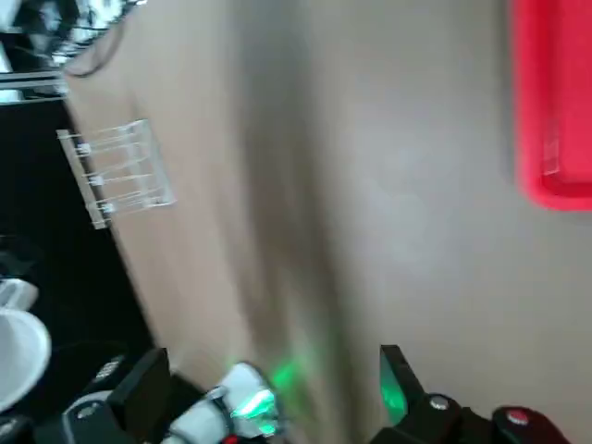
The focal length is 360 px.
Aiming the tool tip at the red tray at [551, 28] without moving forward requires 254 mm right and 220 mm up.
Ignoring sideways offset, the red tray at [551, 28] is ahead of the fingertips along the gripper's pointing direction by 217 mm.
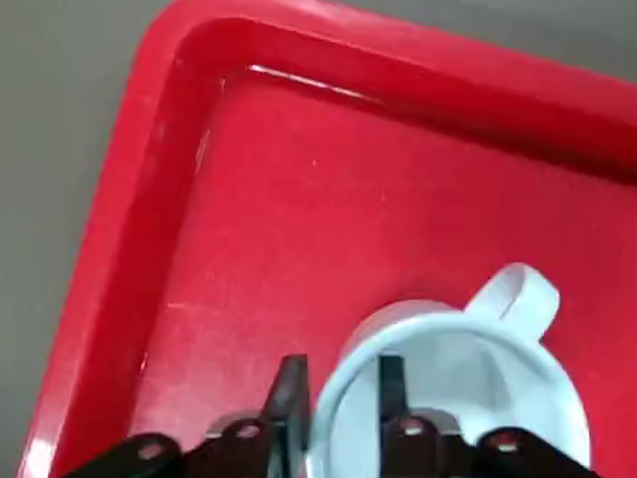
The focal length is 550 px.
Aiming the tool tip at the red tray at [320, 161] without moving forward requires 14 mm left and 59 mm up.
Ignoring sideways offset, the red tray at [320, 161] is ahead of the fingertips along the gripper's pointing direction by 71 mm.
